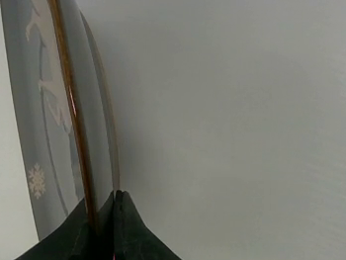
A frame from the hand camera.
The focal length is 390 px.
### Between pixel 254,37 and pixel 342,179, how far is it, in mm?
They're about 86 mm apart.

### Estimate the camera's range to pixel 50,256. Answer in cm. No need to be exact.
Around 8 cm.

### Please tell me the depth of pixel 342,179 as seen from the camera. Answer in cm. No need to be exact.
Roughly 20 cm from the viewpoint.

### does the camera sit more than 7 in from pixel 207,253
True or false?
True.

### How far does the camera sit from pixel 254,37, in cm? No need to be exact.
Close to 22 cm.

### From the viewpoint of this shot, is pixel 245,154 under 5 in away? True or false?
False.

